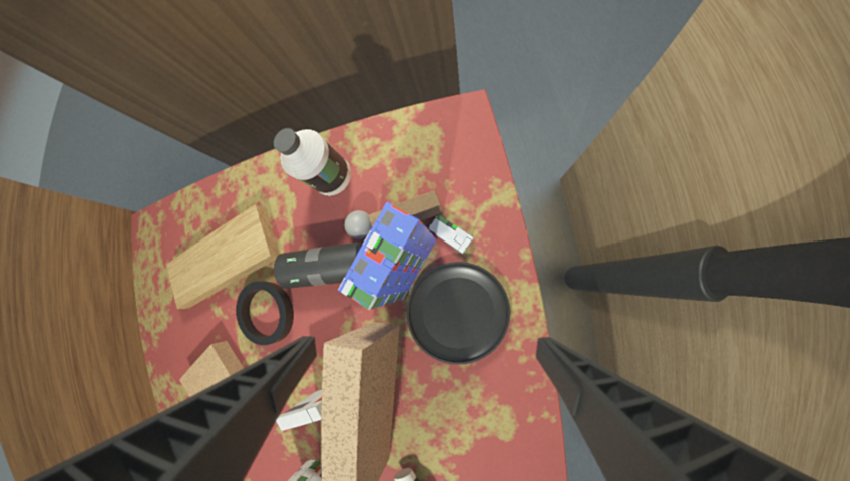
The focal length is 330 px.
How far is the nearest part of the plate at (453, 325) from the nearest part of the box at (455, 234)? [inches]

0.5 in

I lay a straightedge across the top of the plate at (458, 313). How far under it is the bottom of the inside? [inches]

0.4 in

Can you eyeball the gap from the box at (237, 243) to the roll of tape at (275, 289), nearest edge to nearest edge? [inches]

0.8 in

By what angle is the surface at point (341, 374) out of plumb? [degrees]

90°

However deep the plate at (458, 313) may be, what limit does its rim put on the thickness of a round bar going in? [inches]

5.3 in

